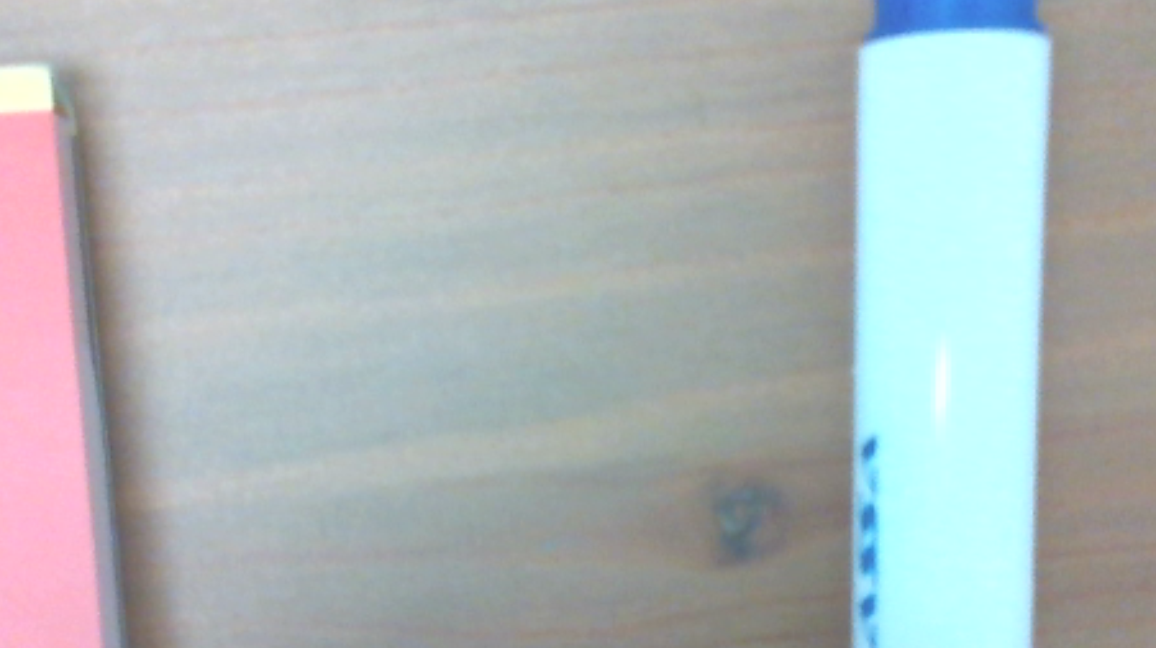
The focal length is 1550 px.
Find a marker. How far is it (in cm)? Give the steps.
Location: (957, 49)
Edges: (854, 502), (1034, 507)
Size in pixels = √((1034 − 854)² + (507 − 502)²) = 180 px
Actual size ≈ 1.4 cm
Distance = focal length × actual size / size in pixels = 1550 × 1.4 / 180 = 12.1 cm
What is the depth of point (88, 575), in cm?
13.1
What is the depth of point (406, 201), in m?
0.137
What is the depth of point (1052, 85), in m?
0.139
